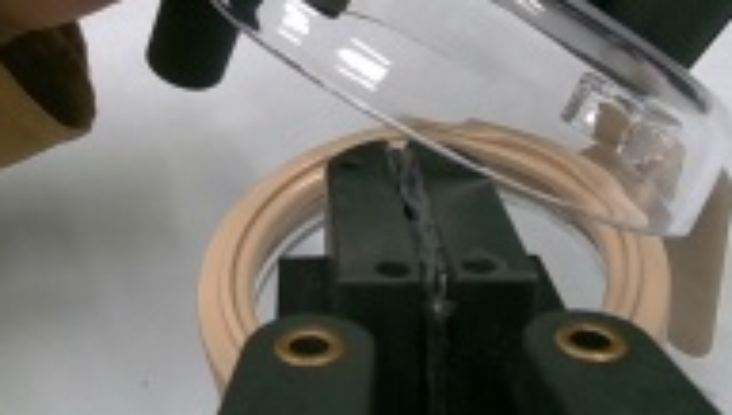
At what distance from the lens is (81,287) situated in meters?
0.275

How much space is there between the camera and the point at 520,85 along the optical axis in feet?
0.355

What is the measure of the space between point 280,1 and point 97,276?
7.62 inches

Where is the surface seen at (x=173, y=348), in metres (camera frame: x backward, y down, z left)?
(-0.252, 0.043, 0.059)

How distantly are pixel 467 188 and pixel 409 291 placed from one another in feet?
0.075

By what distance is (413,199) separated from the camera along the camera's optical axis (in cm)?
9.8

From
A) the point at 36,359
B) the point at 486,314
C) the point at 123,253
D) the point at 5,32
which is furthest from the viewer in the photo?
the point at 123,253

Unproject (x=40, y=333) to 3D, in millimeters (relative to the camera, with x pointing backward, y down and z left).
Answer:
(-262, 40, 104)

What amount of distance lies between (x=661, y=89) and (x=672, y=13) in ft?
0.100

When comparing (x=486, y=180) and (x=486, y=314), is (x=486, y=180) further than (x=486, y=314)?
Yes

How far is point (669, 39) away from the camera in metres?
0.138

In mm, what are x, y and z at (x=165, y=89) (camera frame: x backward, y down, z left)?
(-363, -53, 89)

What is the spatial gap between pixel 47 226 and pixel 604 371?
27.1 centimetres

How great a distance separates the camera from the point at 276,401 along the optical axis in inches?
2.52

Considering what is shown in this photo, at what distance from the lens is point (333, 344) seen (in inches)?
2.81

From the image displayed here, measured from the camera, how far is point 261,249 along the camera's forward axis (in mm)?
149

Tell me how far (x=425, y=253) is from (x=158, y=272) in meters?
0.208

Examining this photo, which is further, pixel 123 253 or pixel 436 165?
pixel 123 253

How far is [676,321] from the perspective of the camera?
0.203 meters

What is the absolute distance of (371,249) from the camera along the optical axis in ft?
0.279

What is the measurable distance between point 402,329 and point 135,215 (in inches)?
9.36

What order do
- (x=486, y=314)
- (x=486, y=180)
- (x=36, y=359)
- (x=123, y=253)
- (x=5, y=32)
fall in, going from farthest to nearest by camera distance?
(x=123, y=253) → (x=36, y=359) → (x=5, y=32) → (x=486, y=180) → (x=486, y=314)

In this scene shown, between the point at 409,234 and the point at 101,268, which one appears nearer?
the point at 409,234
